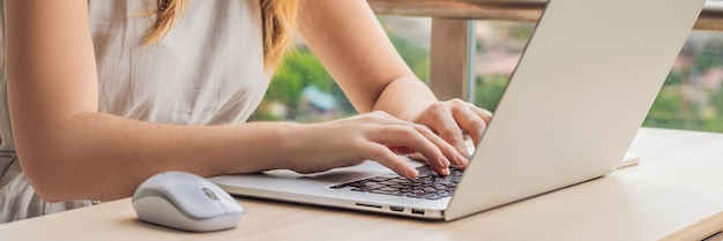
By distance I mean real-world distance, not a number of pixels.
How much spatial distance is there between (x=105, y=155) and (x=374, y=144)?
0.29 meters

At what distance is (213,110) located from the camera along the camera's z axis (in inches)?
65.0

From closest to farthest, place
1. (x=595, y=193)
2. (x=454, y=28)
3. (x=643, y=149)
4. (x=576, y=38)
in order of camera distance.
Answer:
(x=576, y=38), (x=595, y=193), (x=643, y=149), (x=454, y=28)

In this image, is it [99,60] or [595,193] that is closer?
[595,193]

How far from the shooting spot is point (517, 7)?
84.4 inches

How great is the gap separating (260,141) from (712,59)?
4.41 ft

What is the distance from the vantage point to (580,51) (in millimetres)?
978

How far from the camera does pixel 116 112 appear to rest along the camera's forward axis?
156 cm

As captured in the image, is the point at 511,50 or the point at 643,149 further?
the point at 511,50

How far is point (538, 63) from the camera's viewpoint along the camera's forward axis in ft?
3.05

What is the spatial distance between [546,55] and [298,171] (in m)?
0.34

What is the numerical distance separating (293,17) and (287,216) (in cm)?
72

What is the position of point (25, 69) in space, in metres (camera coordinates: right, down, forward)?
(-0.37, -0.06, 1.25)

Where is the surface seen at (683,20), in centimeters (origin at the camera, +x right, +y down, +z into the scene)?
(32, -10, 113)

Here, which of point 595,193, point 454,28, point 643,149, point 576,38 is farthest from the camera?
point 454,28

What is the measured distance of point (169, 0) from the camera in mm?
1529

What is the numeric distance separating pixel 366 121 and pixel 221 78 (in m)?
0.51

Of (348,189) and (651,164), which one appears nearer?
(348,189)

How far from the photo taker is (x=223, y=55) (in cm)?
163

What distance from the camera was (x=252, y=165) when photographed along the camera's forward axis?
116 centimetres

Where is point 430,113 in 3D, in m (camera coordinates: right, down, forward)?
(0.08, -0.01, 1.31)

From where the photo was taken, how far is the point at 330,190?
1.07 metres

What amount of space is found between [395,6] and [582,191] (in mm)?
1169
